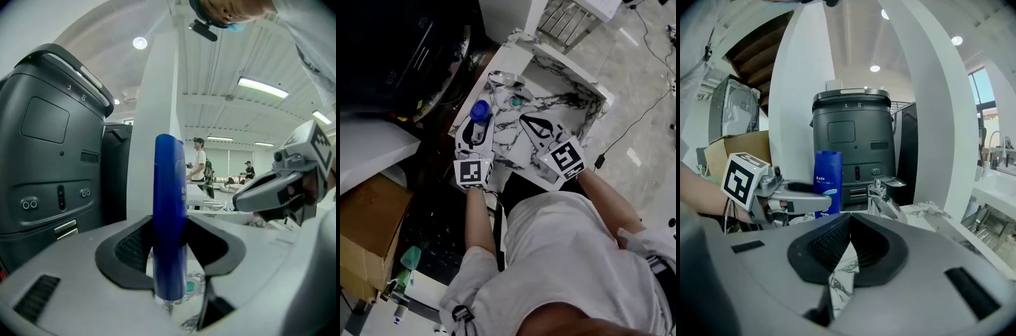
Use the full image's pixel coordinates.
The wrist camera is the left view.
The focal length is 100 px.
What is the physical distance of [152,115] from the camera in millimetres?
556

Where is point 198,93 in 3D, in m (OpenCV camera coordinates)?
(0.768, -1.874, 2.086)

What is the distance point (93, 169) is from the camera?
0.410 m

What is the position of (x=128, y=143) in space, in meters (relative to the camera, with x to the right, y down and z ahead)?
(-0.311, -0.193, 0.733)

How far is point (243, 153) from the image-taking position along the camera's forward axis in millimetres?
4059

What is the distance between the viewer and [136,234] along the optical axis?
0.235 feet

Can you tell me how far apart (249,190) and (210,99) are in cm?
284.3

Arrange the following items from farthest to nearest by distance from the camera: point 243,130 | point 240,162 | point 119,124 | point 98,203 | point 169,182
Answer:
point 240,162 > point 243,130 > point 119,124 > point 98,203 > point 169,182

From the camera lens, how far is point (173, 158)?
98 millimetres

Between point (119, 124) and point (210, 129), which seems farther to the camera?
point (210, 129)

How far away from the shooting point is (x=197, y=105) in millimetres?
2599

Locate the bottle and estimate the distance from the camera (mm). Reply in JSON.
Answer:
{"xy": [170, 217], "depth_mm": 87}

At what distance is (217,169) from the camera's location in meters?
4.271

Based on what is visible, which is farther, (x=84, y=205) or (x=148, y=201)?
(x=148, y=201)

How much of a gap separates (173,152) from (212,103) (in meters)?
2.883

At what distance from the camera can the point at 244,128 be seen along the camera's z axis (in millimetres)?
3473

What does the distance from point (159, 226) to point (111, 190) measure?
2.446 ft

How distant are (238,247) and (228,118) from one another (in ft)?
13.423
